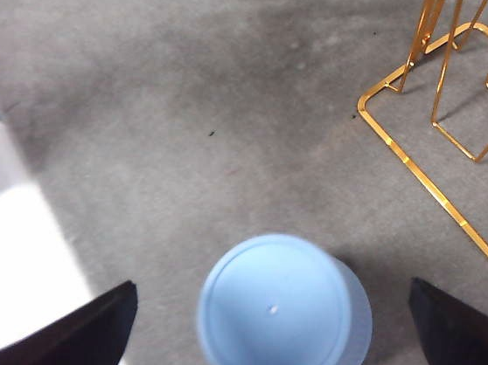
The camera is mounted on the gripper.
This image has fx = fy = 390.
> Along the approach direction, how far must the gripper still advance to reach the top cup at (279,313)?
4.5 centimetres
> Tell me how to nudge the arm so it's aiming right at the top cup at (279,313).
right 0.2 centimetres / down 4.2 centimetres
